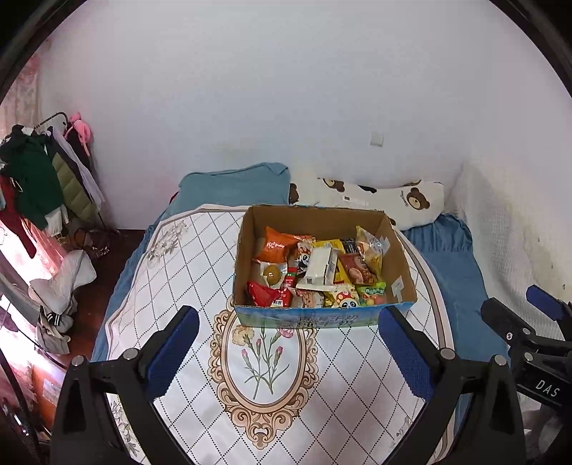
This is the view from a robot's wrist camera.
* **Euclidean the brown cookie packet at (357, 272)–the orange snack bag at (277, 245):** 0.181 m
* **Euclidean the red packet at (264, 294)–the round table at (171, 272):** 0.241 m
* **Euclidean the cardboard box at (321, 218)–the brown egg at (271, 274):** 0.178 m
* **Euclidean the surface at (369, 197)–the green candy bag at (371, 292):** 0.941 m
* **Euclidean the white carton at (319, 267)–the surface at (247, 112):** 1.026 m
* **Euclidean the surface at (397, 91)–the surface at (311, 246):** 1.062 m
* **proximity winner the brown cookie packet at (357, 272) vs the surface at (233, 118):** The brown cookie packet at (357, 272)
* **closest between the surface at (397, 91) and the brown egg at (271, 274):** The brown egg at (271, 274)
